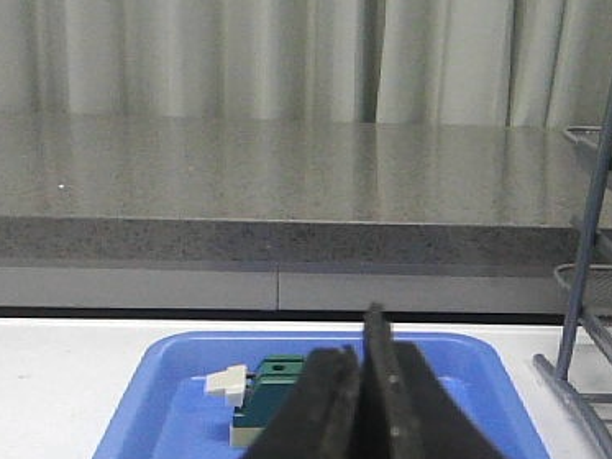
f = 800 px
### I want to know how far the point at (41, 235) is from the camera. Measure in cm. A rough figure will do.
approximately 73 cm

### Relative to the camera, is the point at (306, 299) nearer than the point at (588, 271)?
no

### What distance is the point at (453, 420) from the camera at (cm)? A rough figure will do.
approximately 9 cm

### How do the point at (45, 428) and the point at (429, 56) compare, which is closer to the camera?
the point at (45, 428)

